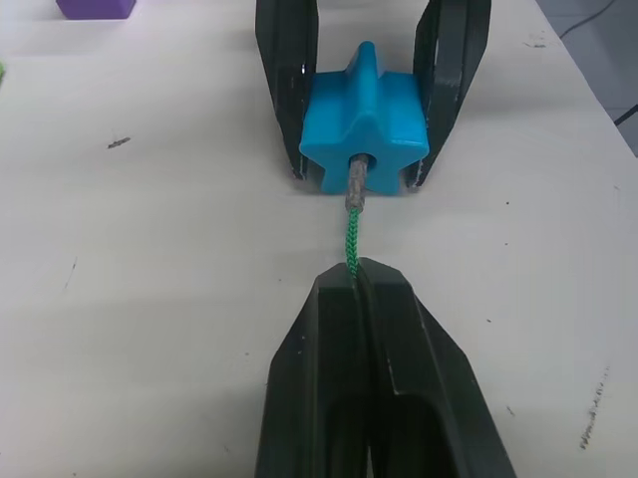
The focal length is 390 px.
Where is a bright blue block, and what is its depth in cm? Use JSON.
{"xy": [363, 116], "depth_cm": 9.2}
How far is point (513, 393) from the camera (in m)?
0.09
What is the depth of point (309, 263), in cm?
10.5
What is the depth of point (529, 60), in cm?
14.6
